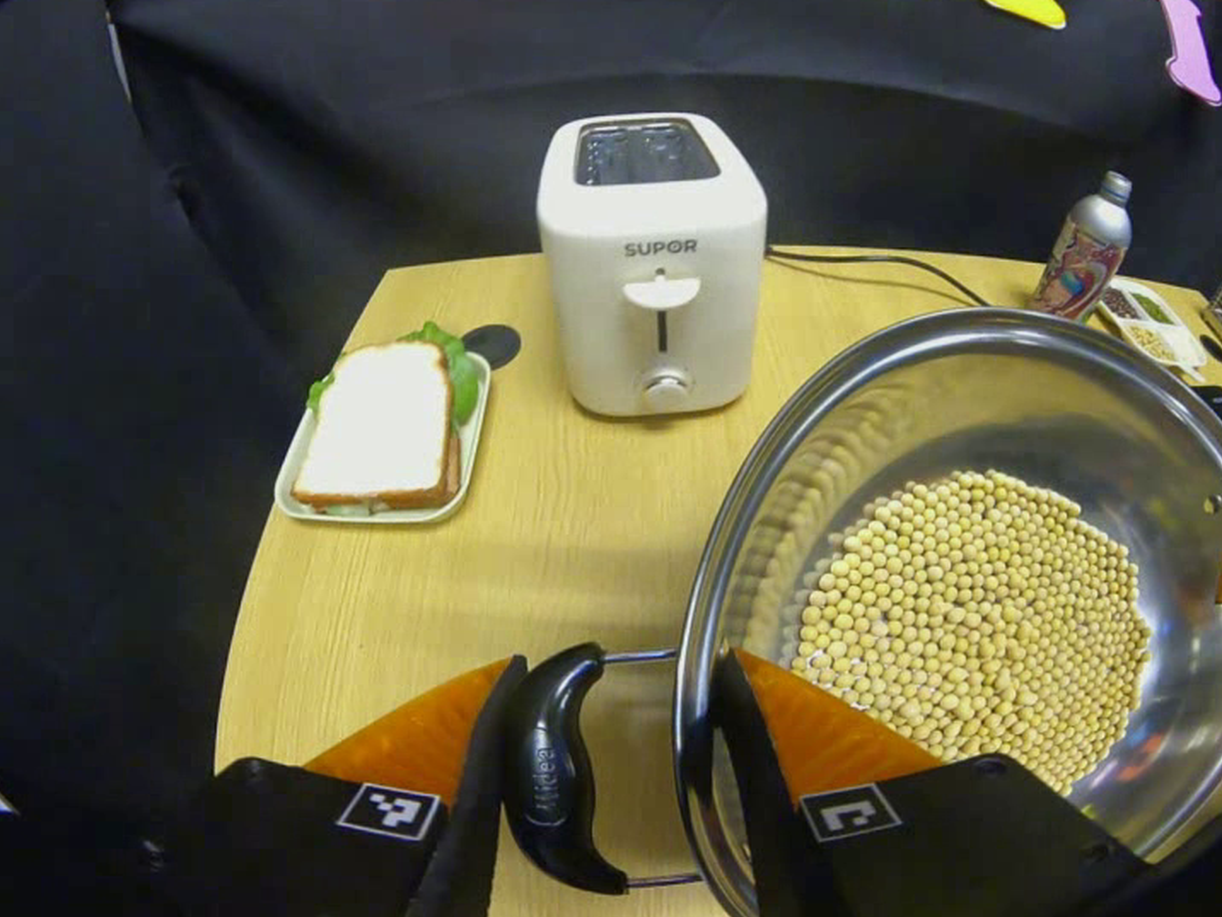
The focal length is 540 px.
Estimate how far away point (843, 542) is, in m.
0.179
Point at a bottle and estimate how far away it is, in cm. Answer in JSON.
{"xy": [1082, 248], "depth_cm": 30.6}
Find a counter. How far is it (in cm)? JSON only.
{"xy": [558, 526], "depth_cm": 29.1}
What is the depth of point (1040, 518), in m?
0.173
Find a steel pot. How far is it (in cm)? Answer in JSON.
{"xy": [983, 589], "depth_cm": 15.9}
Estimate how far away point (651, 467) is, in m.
0.317
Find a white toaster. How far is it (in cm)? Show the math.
Position in the image: (652, 263)
Endpoints: (548, 265), (762, 265)
Size in pixels = 762 − 548 = 214 px
Actual size ≈ 10.5 cm
Depth = focal length × actual size ÷ size in pixels = 540 × 10.5 ÷ 214 = 26.5 cm
